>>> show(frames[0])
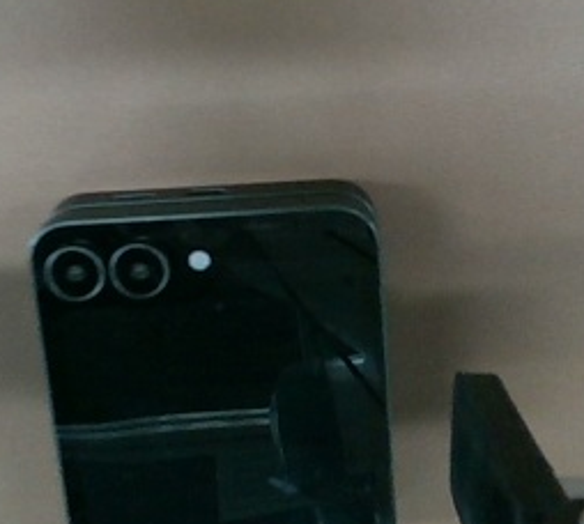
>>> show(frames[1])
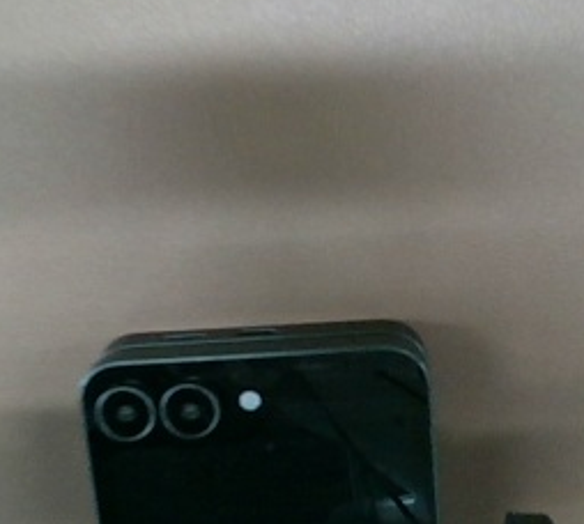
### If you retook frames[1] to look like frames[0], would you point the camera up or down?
down

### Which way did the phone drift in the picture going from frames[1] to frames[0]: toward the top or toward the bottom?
toward the top

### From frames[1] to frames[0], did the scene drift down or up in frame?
up

